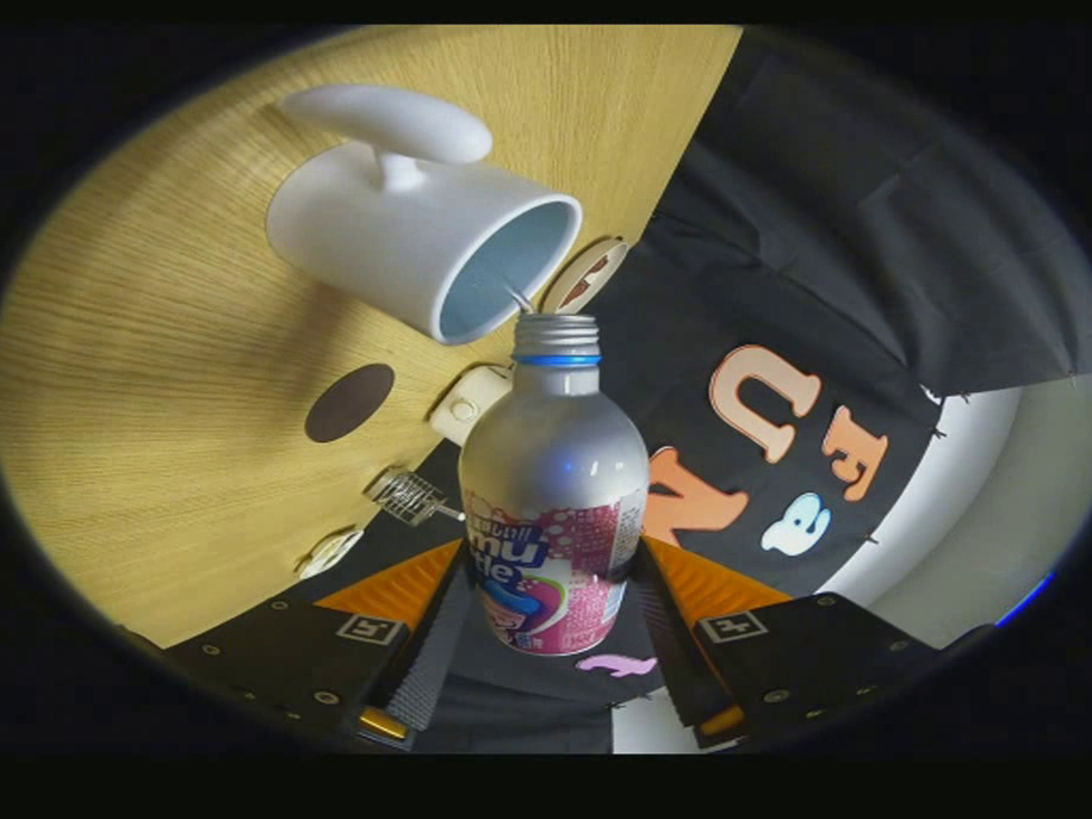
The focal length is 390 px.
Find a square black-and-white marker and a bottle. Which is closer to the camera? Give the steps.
Square black-and-white marker: at (370, 627), depth ≈ 6.8 cm
Bottle: at (554, 460), depth ≈ 10.6 cm
Comparison: 6.8 < 10.6
Closer: square black-and-white marker
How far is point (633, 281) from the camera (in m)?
0.73
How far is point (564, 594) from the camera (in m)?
0.12
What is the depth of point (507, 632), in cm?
12.9
